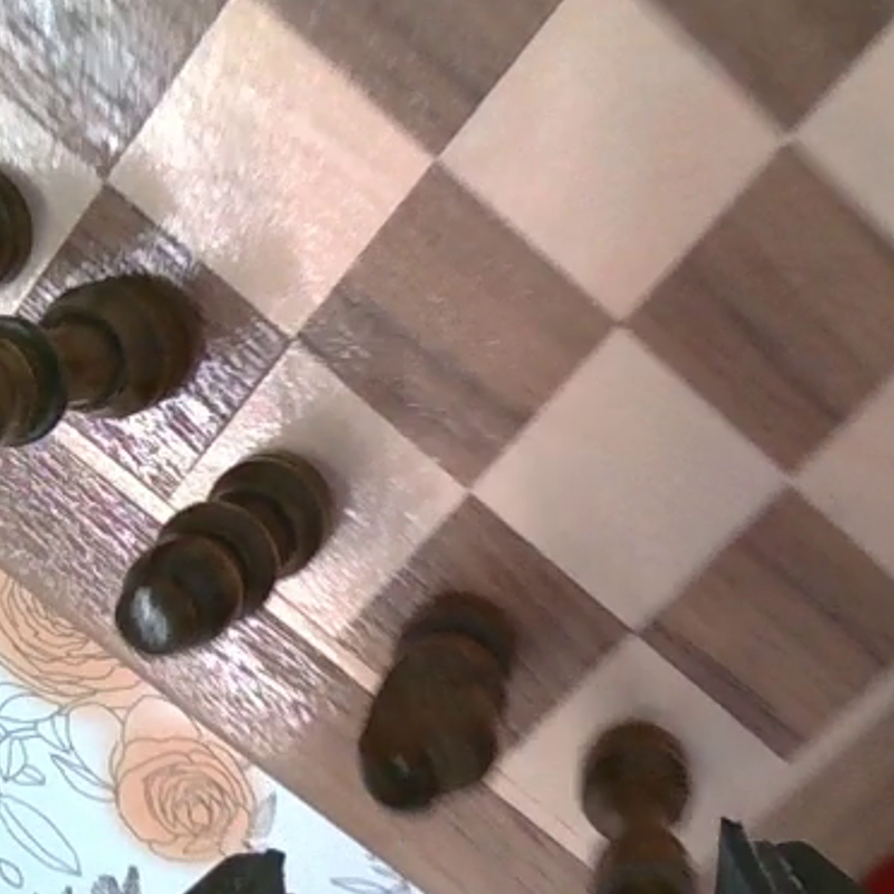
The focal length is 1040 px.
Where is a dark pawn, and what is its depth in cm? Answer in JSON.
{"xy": [241, 541], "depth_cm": 11.7}
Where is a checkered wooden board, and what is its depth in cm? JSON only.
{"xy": [751, 277], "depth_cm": 12.9}
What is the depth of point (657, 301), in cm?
13.1
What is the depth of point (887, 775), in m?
0.15
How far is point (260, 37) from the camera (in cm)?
12.4
